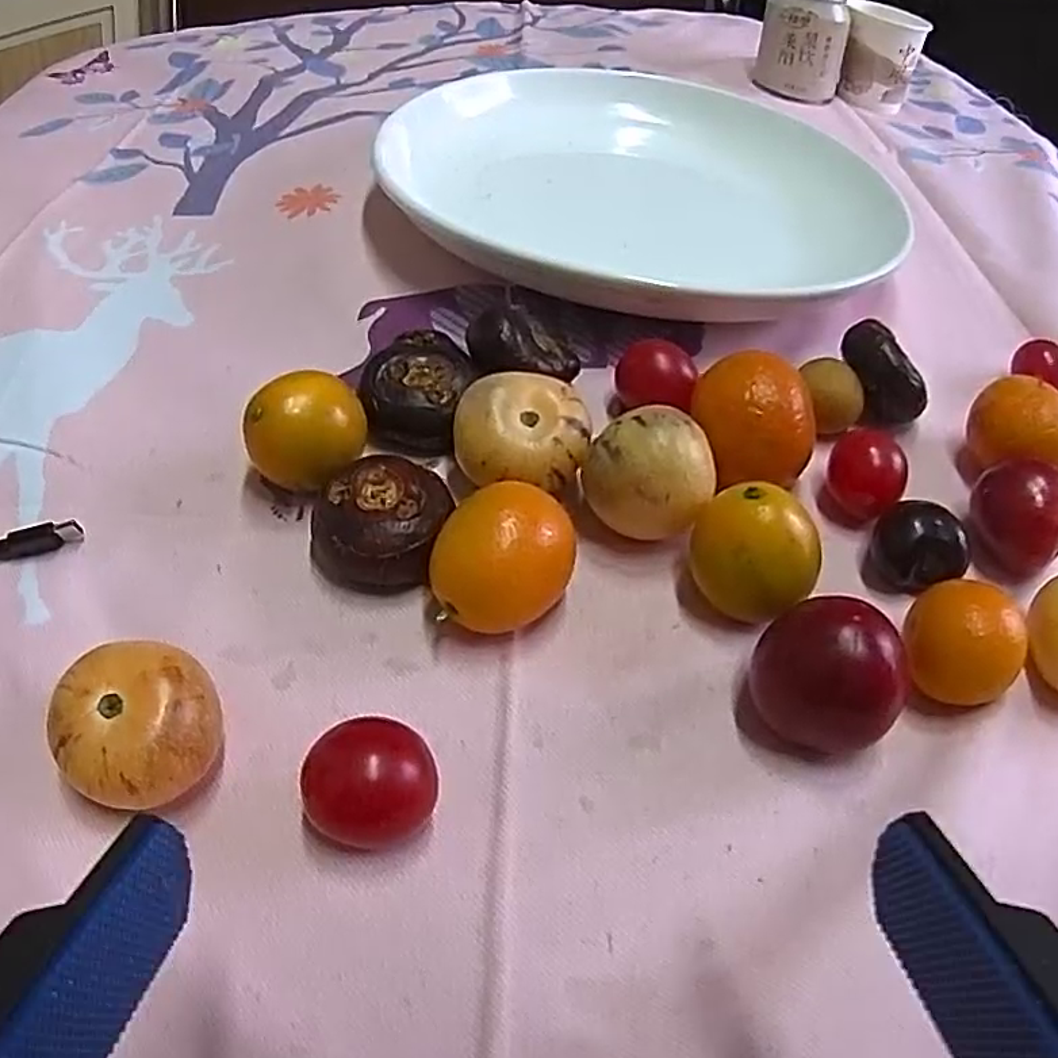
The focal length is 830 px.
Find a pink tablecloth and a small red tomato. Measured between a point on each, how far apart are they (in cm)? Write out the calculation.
Pink tablecloth: pixel (543, 1055), depth ≈ 15.7 cm
Small red tomato: pixel (370, 781), depth ≈ 17.3 cm
Gap across the image ≈ 6.9 cm
Depth gap = 17.3 − 15.7 = 1.6 cm
Straight-line distance = √(gap across the image² + depth gap²) = √(6.9² + 1.6²) = 7.1 cm
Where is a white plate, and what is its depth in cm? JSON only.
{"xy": [854, 223], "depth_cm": 36.0}
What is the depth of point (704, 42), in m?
0.595
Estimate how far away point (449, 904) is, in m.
0.179
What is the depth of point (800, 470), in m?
0.249
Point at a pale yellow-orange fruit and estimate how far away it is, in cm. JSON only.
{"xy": [137, 727], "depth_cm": 17.3}
